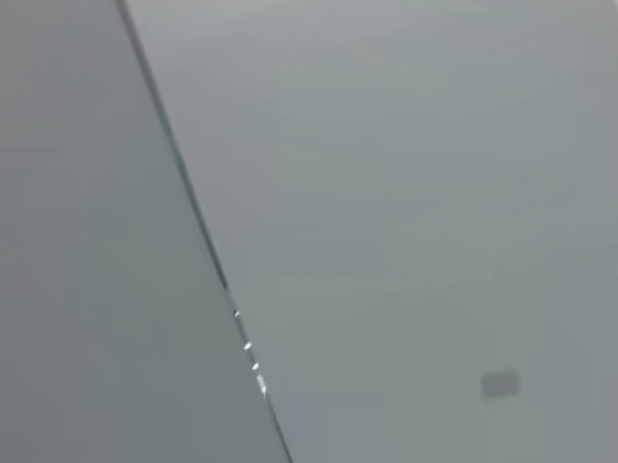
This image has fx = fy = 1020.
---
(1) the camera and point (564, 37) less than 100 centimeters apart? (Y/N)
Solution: Y.
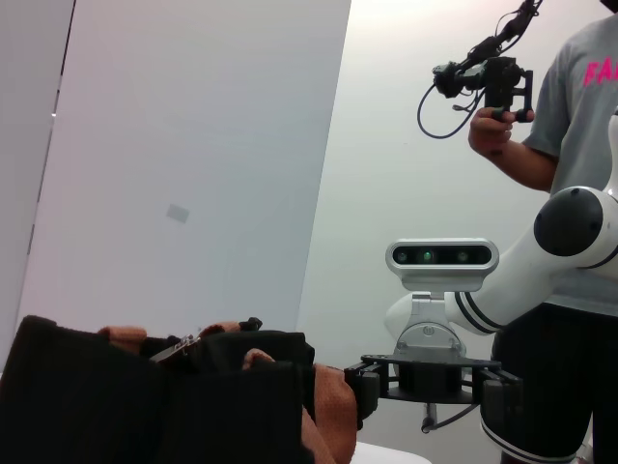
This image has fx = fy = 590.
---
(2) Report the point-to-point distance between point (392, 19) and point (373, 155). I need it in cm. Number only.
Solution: 56
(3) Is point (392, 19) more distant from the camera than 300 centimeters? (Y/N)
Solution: N.
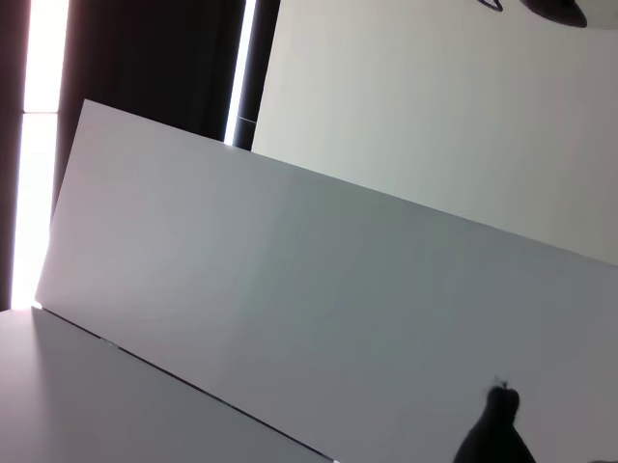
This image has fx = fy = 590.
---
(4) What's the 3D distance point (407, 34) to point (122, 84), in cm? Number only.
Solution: 143
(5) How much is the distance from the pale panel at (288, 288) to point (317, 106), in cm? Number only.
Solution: 199
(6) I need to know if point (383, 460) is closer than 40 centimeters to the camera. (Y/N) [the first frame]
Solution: N.
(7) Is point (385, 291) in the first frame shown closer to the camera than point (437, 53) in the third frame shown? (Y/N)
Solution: Y.
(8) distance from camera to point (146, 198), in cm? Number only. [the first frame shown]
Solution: 85
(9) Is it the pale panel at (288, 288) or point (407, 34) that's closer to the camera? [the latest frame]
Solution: pale panel at (288, 288)
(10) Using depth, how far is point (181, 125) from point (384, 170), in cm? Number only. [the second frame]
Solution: 165
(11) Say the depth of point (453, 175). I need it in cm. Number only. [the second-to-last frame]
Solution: 240
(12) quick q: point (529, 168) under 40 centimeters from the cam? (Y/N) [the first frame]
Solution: N.
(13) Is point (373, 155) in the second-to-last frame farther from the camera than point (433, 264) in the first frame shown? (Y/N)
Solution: Y.
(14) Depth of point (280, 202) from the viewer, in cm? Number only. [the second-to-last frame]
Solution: 86
